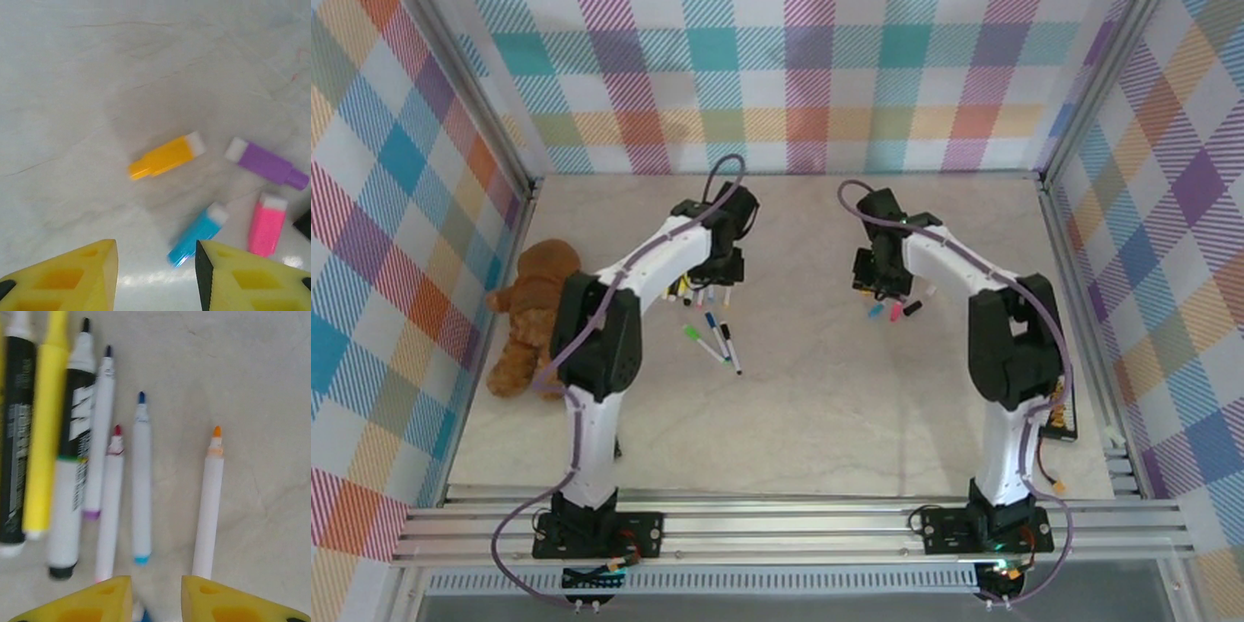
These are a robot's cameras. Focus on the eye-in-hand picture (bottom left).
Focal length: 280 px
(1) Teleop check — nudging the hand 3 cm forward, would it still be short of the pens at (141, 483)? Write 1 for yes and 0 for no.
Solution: 1
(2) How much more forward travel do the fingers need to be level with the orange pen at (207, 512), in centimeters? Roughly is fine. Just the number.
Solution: 6
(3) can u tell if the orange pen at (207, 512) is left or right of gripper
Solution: right
